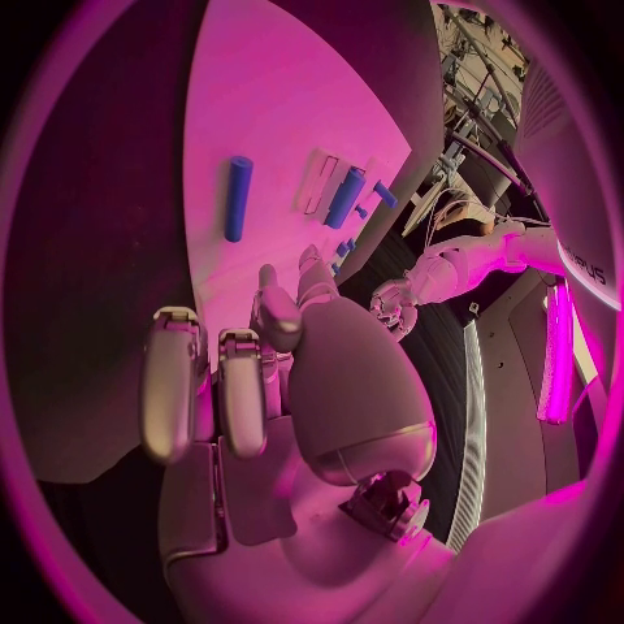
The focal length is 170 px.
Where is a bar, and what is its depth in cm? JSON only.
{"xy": [238, 198], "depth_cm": 9.8}
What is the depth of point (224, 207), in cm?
11.0
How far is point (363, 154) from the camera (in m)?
0.176
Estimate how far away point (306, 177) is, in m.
0.147
